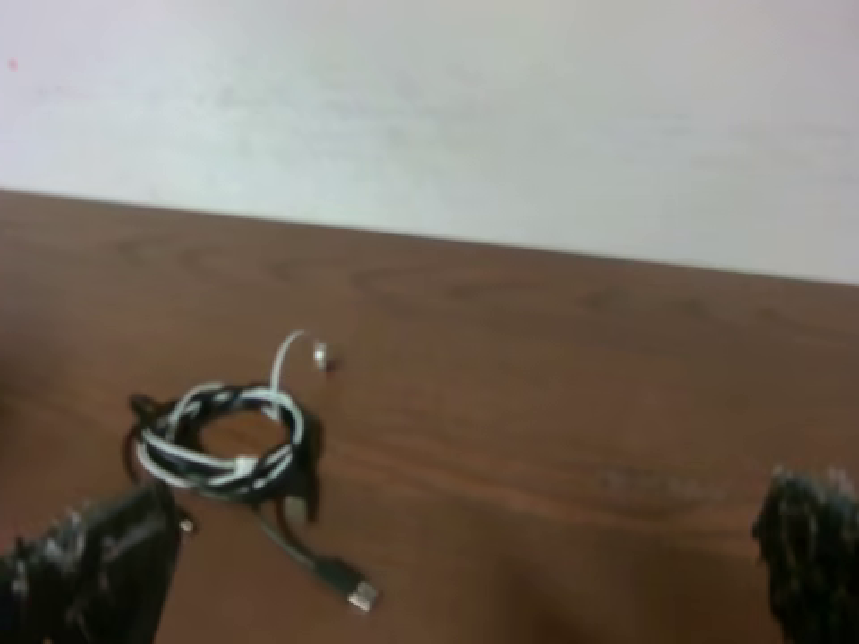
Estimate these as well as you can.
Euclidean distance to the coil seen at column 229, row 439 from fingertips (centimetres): 36.7
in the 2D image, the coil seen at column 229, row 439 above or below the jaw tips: above
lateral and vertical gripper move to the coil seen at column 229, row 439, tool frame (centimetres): left: 16.6, then down: 18.2
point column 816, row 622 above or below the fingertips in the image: below
